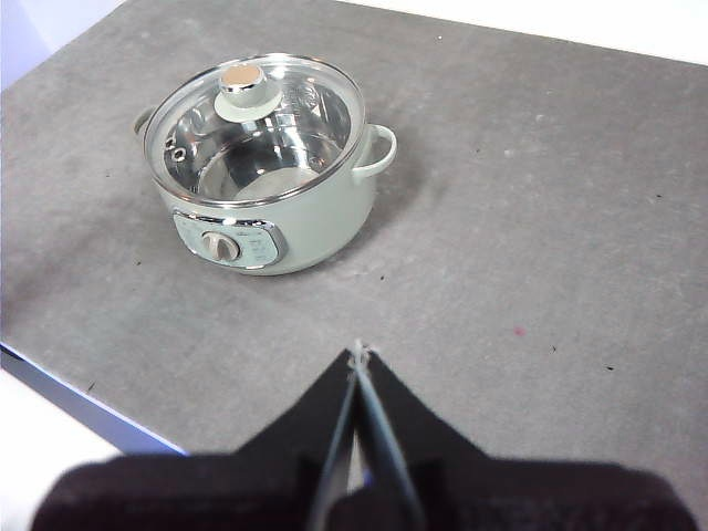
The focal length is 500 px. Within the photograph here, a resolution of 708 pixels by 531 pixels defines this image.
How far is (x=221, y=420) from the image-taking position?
0.486 m

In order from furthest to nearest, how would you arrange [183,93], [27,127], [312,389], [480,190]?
[27,127] > [480,190] > [183,93] > [312,389]

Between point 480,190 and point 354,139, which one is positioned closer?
point 354,139

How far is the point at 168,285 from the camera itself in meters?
0.583

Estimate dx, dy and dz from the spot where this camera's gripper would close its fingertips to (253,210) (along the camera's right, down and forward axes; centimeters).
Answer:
(-10.2, -7.6, 33.5)

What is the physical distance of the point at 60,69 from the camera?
33.68 inches

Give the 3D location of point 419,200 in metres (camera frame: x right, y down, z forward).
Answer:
(0.071, -0.079, 0.621)

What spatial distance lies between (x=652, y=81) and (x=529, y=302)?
41.6 centimetres

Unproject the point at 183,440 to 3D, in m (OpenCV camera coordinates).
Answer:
(-0.171, 0.169, 0.478)

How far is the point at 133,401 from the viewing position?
505 mm

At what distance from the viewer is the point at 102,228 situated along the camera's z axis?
64.2 centimetres

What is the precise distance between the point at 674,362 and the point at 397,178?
14.38 inches

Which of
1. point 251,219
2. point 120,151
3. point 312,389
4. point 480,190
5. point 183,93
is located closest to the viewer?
point 312,389

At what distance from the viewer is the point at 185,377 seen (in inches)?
20.28

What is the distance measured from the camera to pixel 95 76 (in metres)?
0.833

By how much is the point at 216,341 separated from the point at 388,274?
20.2cm

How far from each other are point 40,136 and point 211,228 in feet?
1.518

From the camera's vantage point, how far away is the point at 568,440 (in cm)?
44.5

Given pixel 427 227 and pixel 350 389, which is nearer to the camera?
pixel 350 389

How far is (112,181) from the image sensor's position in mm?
689

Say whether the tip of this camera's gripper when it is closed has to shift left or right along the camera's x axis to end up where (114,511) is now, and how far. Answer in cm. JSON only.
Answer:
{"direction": "left", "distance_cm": 2.6}

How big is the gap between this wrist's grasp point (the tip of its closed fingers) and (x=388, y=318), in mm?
401

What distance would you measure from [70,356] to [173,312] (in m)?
0.114

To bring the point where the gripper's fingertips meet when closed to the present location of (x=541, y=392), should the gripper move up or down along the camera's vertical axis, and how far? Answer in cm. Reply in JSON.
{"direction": "down", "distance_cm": 9.5}

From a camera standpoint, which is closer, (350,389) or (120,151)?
(350,389)

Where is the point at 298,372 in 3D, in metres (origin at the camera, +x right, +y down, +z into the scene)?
(-0.066, 0.110, 0.507)

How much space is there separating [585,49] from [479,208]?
35.8 cm
